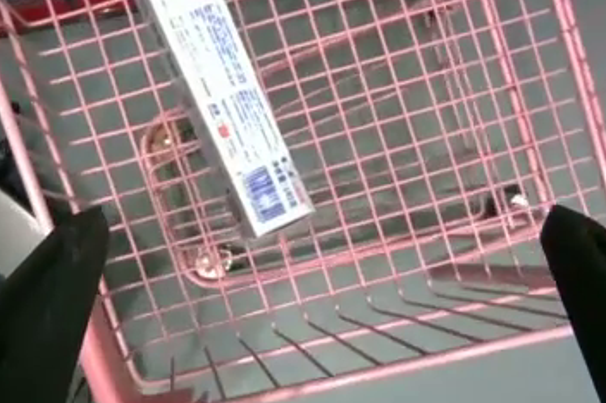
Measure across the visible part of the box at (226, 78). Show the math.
Real size ≈ 4.7 cm
Edge pixels: (187, 96), (253, 67)
Size in the image = sqrt((253 - 187)^2 + (96 - 67)^2) = 72 px
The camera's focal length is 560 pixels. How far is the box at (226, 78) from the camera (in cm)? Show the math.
Depth = focal length * real size / size in the image = 560 * 4.7 / 72 = 36.6 cm
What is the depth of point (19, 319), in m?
0.095
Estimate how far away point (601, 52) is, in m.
1.066
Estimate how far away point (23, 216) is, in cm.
78.0
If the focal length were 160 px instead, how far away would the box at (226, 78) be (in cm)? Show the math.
Depth = focal length * real size / size in the image = 160 * 4.7 / 72 = 10.4 cm
